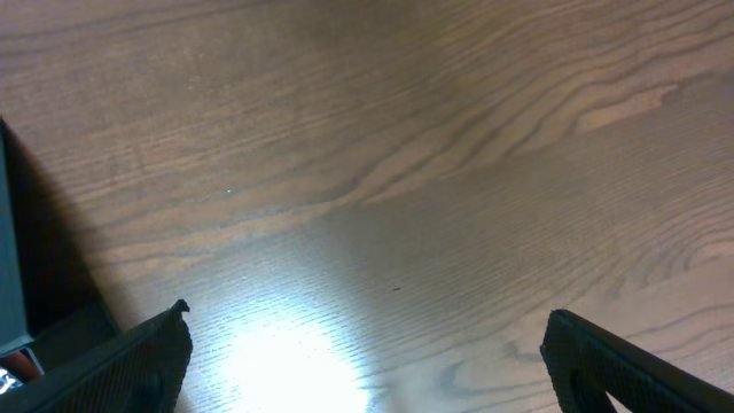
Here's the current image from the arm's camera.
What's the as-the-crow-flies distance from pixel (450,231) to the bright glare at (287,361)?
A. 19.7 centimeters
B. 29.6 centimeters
A.
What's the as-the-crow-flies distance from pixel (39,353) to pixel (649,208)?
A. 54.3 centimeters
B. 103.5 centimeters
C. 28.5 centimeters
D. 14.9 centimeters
A.
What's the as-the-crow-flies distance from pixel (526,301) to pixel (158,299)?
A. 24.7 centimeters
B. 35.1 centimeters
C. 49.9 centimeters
B.
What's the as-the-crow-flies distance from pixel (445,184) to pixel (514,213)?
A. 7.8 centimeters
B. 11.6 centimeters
A.
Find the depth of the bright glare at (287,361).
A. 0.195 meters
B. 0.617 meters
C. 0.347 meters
C.
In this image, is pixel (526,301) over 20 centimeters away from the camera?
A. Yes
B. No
A.
